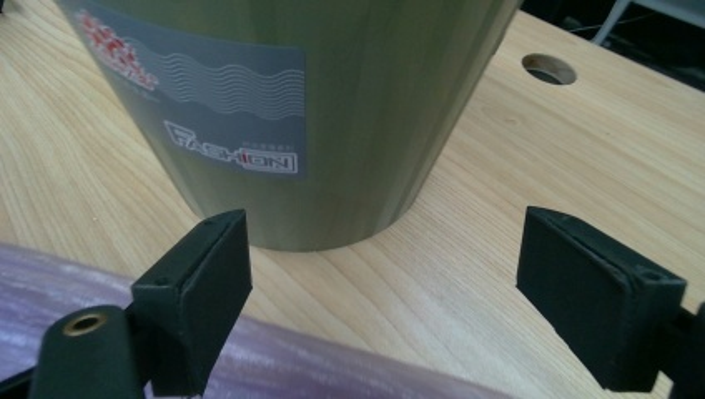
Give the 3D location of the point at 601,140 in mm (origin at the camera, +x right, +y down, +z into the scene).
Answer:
(188, -45, 270)

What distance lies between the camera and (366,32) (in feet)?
0.302

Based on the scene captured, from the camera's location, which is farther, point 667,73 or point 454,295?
point 667,73

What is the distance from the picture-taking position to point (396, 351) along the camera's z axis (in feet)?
0.541

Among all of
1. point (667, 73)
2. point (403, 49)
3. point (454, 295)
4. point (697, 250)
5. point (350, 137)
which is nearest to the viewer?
point (403, 49)

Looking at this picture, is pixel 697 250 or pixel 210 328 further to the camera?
pixel 697 250

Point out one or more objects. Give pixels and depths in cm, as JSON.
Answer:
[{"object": "grey printed label", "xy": [195, 100], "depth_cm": 10.9}]

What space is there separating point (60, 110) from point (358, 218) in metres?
0.213

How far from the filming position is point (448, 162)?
0.241 meters

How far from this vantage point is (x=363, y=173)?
0.469 feet

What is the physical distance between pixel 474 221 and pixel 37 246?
23.0 centimetres

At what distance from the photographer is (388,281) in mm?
185

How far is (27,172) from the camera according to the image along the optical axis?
0.662 feet

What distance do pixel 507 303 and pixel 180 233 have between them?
17.3 centimetres

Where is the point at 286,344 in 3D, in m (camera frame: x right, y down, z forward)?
(-0.029, 0.065, 0.162)

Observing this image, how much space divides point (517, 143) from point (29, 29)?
0.389 metres

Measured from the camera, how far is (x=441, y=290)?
7.28 inches

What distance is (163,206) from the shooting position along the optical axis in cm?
19.7
